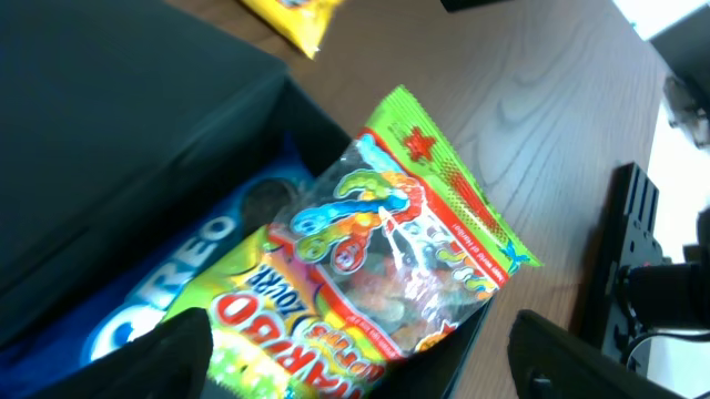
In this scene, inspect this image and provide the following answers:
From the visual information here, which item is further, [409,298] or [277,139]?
[277,139]

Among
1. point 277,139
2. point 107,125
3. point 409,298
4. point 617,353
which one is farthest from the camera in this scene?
point 617,353

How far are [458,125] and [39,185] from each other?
330 mm

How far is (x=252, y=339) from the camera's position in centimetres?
19.4

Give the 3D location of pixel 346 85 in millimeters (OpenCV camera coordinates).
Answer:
(-10, -100, 315)

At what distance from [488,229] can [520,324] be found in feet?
0.340

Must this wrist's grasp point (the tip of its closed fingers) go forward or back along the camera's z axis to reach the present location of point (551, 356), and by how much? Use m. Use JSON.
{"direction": "back", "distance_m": 0.020}

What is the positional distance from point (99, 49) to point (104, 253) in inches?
4.32

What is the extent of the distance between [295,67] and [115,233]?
192 millimetres

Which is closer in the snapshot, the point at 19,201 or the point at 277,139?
the point at 19,201

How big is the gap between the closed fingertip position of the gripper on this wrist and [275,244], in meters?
0.101

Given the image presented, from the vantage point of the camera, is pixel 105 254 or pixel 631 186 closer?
pixel 105 254

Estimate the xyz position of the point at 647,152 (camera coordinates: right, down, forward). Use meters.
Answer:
(0.454, -0.075, 0.559)

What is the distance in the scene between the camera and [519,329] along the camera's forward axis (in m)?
0.090

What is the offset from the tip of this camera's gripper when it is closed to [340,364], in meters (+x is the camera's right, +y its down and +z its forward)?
(-0.009, 0.060, 0.110)

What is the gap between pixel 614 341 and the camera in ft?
1.134

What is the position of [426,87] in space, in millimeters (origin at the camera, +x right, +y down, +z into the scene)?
(69, -114, 362)

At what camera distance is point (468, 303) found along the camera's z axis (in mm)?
200

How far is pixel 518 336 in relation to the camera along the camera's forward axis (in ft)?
0.298

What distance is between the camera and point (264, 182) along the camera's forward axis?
211mm

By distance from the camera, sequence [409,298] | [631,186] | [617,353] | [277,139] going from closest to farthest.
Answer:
[409,298] < [277,139] < [617,353] < [631,186]

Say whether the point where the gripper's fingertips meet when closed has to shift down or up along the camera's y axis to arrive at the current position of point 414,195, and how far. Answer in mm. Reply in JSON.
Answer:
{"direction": "up", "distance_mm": 36}

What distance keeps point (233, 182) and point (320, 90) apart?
0.128 metres

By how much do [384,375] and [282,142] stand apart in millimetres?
155

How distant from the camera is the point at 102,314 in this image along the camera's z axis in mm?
163

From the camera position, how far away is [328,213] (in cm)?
18.2

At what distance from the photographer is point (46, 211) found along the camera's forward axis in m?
0.135
